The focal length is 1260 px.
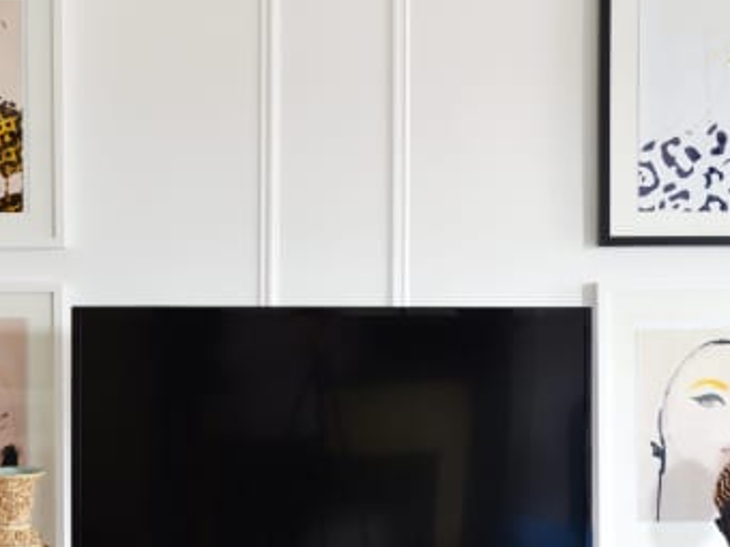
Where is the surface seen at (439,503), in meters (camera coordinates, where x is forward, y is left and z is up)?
(2.45, -0.14, -0.45)

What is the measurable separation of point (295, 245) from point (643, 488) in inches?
34.6

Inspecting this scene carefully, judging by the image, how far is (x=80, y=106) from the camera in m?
2.60

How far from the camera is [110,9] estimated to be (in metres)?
2.60

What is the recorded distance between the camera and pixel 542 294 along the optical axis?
2633mm

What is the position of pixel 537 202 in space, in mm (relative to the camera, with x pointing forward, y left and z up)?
(2644, -358, 147)

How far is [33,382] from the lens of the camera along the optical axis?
2.57 meters

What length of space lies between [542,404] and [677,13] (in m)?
0.86

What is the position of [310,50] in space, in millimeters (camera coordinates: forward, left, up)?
(2628, 114, 462)

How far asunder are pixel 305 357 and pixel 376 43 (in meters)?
0.68

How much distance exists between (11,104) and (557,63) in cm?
113

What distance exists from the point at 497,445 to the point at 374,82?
79 centimetres

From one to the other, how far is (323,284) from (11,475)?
73 centimetres

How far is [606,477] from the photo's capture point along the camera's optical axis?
8.60 ft

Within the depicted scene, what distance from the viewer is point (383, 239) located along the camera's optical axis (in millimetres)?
2622

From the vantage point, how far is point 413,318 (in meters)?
2.45

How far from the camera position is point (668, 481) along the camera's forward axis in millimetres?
2631

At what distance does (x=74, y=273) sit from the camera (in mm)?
2588
